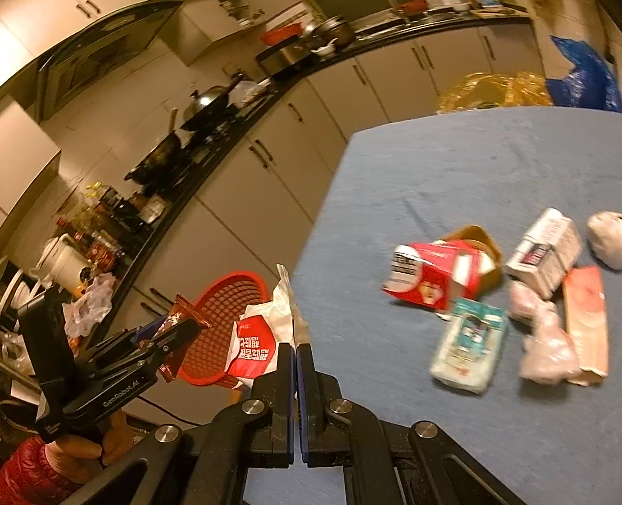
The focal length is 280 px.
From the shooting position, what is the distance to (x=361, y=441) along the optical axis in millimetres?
61

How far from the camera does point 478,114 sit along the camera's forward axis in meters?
0.427

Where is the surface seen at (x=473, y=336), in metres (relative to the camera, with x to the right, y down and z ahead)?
(0.144, 0.069, 0.204)

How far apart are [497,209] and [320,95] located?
162.4 cm

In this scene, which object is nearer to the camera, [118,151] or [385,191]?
[385,191]

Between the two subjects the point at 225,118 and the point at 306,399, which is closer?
the point at 306,399

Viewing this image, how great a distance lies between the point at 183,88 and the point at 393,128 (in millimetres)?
1499

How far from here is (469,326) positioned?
21.1cm

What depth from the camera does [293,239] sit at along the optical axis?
1.360m

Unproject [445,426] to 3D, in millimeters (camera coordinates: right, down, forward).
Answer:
(119, 144, 182)

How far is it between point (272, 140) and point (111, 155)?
0.832m

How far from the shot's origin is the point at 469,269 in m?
0.229

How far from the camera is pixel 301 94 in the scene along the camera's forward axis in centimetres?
145.0

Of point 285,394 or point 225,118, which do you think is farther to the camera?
point 225,118

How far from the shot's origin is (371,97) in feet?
4.857

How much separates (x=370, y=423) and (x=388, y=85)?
172.7cm

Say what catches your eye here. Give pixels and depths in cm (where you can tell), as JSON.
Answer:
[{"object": "blue table", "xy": [474, 171], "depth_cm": 35.0}, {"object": "red sleeve", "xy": [24, 477]}, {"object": "white-and-red pouch", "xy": [265, 342], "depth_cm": 14.9}, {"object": "grey wad", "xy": [611, 238]}, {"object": "clear bag", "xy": [542, 346]}]

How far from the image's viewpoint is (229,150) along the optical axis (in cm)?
104.8
